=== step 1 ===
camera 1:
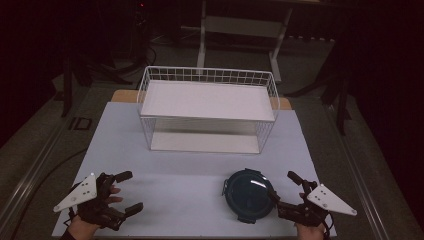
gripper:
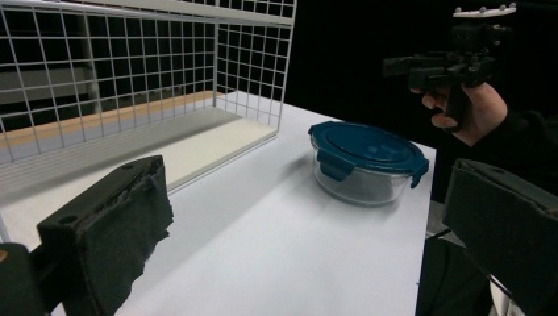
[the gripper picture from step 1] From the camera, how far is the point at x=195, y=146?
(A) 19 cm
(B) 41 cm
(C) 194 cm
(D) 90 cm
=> (B) 41 cm
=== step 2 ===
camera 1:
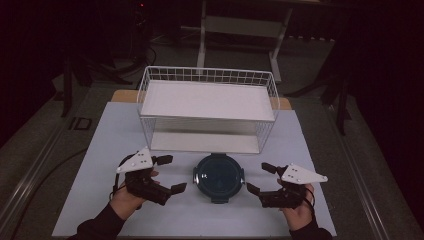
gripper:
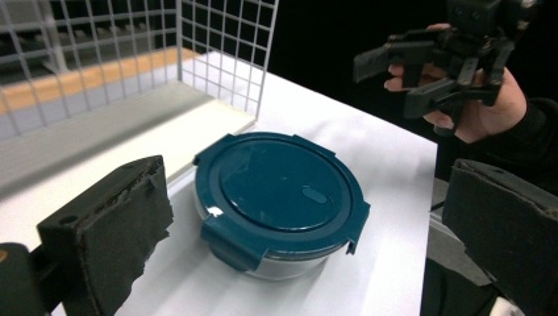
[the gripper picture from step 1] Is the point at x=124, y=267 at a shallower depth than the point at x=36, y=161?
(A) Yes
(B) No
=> (A) Yes
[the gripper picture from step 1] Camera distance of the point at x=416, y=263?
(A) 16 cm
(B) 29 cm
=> (B) 29 cm
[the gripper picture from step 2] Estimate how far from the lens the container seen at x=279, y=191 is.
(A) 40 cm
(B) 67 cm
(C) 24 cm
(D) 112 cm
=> (C) 24 cm
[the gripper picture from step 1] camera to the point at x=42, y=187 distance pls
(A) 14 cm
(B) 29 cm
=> (B) 29 cm
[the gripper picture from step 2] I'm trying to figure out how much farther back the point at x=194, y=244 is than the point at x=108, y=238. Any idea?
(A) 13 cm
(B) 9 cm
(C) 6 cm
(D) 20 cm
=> (D) 20 cm
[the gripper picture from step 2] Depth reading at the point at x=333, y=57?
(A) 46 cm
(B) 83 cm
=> (B) 83 cm
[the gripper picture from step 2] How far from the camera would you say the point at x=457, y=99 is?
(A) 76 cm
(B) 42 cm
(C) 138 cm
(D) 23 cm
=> (D) 23 cm
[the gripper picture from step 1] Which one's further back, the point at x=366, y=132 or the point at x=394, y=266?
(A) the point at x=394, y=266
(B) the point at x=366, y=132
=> (B) the point at x=366, y=132
